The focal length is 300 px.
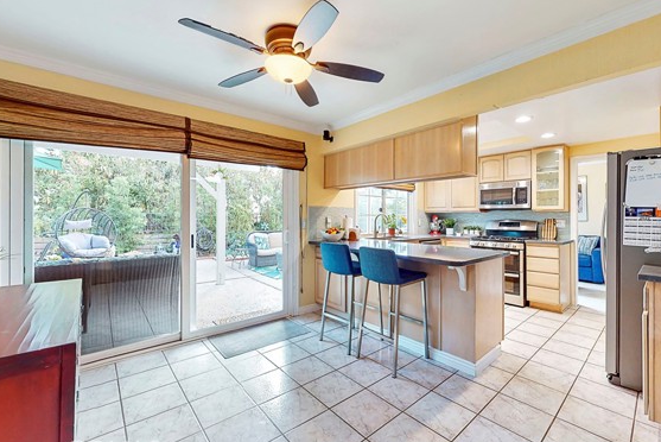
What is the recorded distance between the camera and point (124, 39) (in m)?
2.03

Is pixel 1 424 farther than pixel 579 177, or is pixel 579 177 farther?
pixel 579 177

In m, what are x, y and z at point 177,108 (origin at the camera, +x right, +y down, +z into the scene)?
(-1.42, -1.06, 2.87)

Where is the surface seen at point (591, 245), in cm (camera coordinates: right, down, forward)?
(480, 44, 511)

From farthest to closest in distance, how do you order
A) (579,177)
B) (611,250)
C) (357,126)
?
(579,177), (357,126), (611,250)

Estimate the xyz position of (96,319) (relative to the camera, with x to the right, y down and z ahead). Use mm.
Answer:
(-1969, 827, 2687)

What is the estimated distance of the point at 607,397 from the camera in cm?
192

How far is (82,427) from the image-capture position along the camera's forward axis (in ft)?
6.08

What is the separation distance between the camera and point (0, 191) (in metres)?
2.26

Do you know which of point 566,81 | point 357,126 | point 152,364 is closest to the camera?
point 566,81

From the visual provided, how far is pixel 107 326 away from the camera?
273 cm

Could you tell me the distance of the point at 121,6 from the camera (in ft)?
5.58

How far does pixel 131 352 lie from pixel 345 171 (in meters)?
2.79

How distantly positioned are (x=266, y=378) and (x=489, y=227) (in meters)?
4.20

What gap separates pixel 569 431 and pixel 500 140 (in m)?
3.55

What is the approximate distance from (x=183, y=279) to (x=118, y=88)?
1.75 metres

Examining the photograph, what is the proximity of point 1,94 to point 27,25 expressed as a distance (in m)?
0.55

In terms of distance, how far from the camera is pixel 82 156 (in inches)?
102

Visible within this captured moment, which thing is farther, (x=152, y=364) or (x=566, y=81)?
(x=152, y=364)

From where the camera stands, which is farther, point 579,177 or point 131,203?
point 579,177

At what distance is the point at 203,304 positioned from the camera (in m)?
3.54

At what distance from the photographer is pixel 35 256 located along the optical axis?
8.00 feet

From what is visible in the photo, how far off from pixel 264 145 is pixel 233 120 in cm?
39
